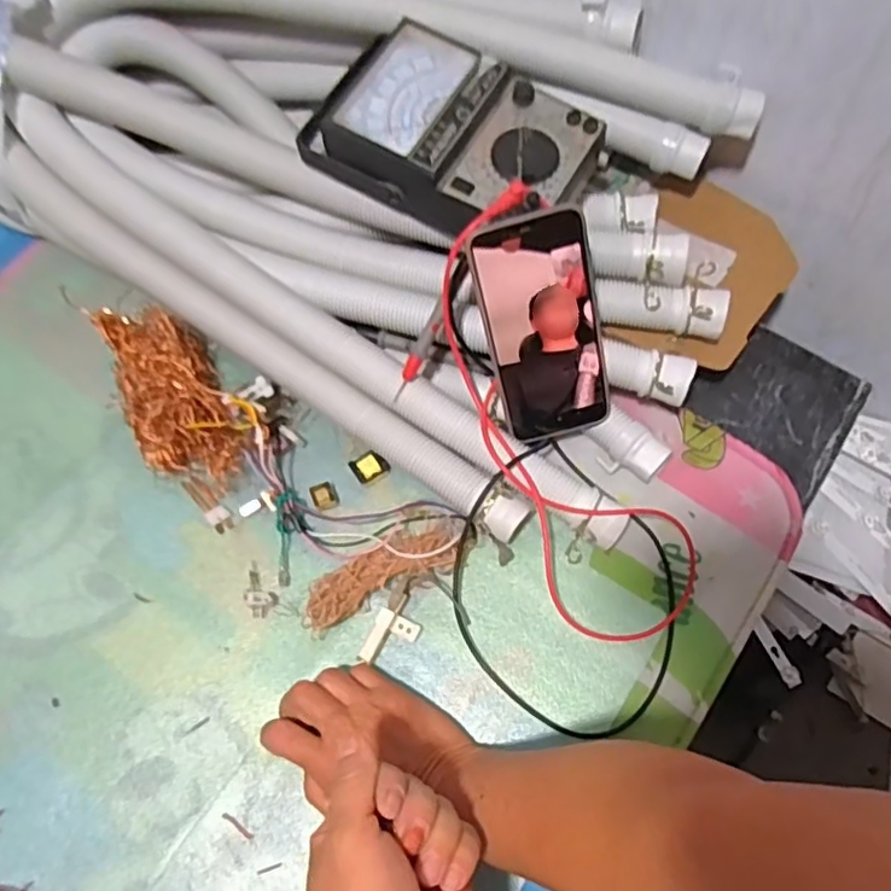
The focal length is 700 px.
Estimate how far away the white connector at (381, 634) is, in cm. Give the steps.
Edges: (389, 607), (363, 663)
Real size ≈ 4.2 cm
Apparent size = √((389 − 363)² + (663 − 607)²) = 62 px
Distance = focal length × real size ÷ apparent size = 700 × 4.2 ÷ 62 = 47.4 cm
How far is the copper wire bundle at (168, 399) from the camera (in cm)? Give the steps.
Edges: (144, 311), (224, 489)
Real size ≈ 14.4 cm
Apparent size = √((224 − 144)² + (489 − 311)²) = 195 px
Distance = focal length × real size ÷ apparent size = 700 × 14.4 ÷ 195 = 51.7 cm
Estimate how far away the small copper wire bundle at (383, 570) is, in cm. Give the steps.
Edges: (305, 611), (459, 530)
Real size ≈ 12.2 cm
Apparent size = √((459 − 305)² + (611 − 530)²) = 174 px
Distance = focal length × real size ÷ apparent size = 700 × 12.2 ÷ 174 = 49.1 cm
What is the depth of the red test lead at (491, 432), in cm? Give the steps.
Edges: (464, 228), (656, 636)
Real size ≈ 31.8 cm
Apparent size = √((656 − 464)² + (636 − 228)²) = 451 px
Distance = focal length × real size ÷ apparent size = 700 × 31.8 ÷ 451 = 49.4 cm
